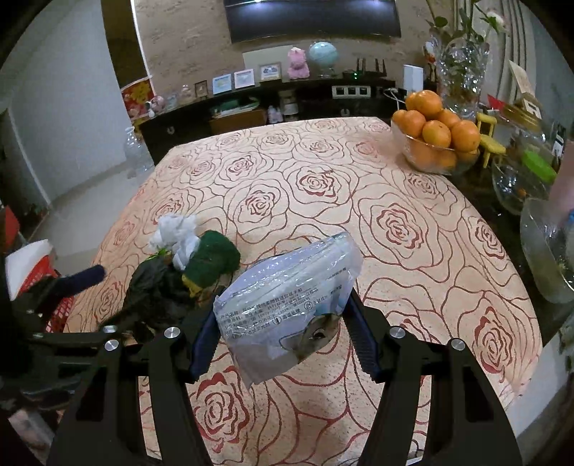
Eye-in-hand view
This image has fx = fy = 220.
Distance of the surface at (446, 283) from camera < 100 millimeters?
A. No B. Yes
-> A
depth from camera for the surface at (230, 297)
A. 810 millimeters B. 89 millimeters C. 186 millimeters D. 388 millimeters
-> B
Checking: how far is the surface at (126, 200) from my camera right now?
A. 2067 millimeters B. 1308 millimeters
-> B
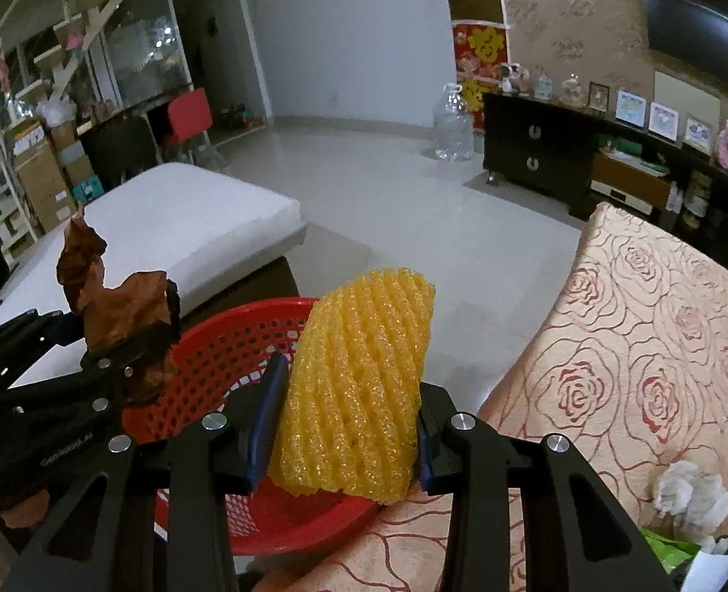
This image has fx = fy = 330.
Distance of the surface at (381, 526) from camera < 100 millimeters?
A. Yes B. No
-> B
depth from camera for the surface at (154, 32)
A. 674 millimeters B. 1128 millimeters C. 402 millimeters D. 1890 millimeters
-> D
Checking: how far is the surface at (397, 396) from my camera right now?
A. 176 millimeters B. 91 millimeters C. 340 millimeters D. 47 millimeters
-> B
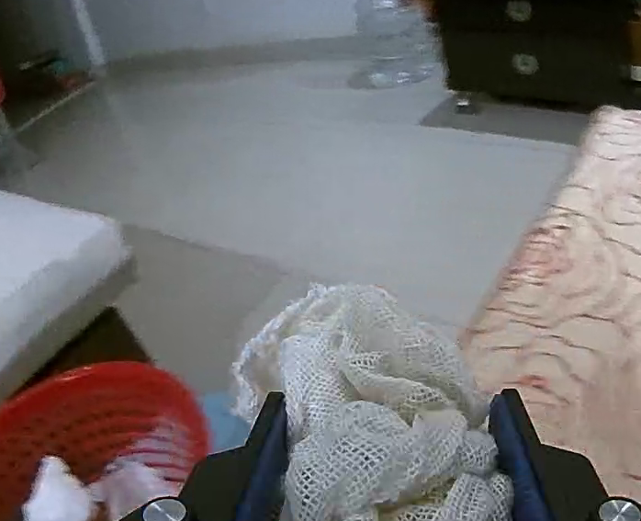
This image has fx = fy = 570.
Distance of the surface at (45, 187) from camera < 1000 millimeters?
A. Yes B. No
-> B
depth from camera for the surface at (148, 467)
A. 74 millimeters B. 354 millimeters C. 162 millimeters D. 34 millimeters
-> B
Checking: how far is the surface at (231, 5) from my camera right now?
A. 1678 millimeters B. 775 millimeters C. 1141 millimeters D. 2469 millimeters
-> D
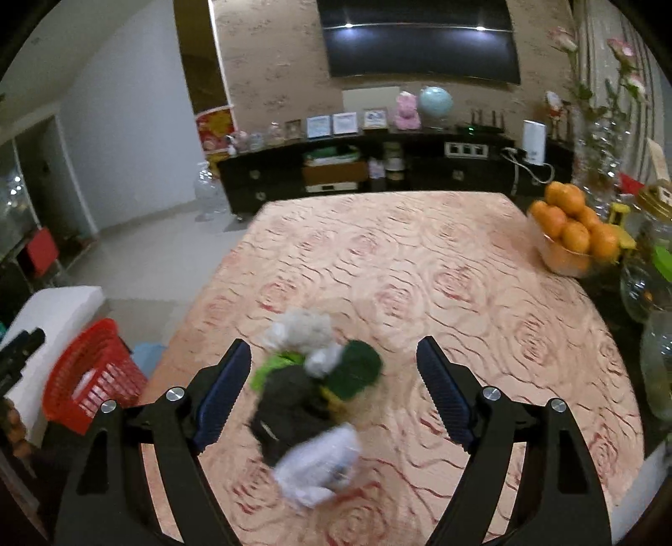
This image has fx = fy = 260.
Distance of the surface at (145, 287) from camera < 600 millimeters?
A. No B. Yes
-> A
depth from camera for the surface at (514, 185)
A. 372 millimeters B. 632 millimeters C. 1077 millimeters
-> C
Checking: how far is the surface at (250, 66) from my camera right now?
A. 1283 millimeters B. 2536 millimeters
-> A
